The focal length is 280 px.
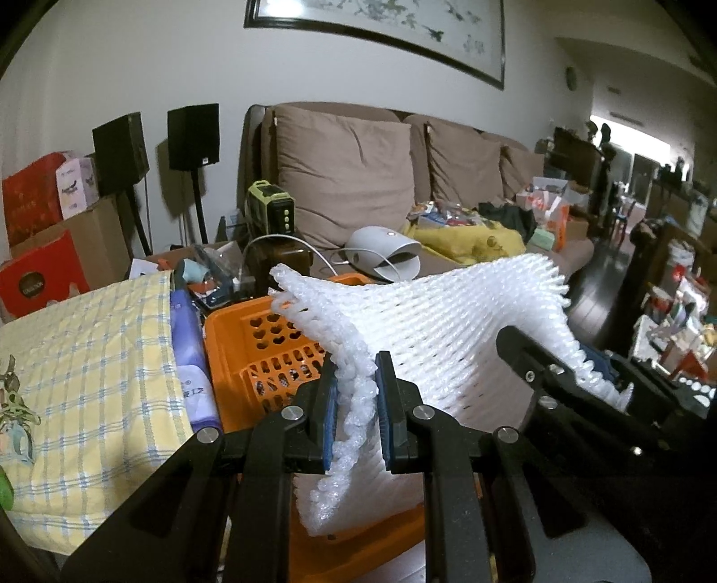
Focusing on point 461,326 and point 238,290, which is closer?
point 461,326

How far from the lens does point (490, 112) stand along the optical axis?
1.41 metres

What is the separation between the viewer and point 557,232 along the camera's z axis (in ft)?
3.27

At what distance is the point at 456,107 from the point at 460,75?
22.4 centimetres

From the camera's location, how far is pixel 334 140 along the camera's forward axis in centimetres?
83.5

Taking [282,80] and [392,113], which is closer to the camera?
[282,80]

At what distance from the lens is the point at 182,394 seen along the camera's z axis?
0.637 feet

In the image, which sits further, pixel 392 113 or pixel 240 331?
pixel 392 113

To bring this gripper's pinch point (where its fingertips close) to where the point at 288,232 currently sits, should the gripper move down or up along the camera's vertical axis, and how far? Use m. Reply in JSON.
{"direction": "up", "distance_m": 0.141}

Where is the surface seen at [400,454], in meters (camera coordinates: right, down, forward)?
(0.012, 0.044, 0.064)

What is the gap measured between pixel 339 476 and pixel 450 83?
1.73 meters

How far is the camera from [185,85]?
67.1 cm

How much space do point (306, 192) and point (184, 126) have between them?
0.47 m

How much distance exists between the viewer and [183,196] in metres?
0.90

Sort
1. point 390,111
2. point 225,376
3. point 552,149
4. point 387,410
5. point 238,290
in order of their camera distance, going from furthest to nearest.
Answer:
point 552,149, point 390,111, point 238,290, point 225,376, point 387,410

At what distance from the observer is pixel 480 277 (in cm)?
16.9

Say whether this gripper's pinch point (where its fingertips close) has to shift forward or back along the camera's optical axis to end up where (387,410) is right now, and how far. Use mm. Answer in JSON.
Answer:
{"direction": "back", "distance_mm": 52}

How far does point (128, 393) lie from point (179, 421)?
0.06 meters

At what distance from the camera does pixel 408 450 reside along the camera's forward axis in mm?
65

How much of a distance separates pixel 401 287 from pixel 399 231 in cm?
81.5

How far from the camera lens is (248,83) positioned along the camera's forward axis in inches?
31.29

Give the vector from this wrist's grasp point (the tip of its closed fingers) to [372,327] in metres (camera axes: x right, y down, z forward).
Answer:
(0.009, -0.015, 0.012)

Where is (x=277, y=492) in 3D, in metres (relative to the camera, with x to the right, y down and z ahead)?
(-0.017, 0.045, 0.047)

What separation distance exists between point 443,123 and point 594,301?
1562mm

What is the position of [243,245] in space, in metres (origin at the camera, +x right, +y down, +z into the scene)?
(-0.338, -0.129, 0.771)

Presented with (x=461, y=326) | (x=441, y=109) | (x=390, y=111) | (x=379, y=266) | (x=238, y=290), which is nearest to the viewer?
(x=461, y=326)

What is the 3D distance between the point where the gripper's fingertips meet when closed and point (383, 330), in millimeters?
23
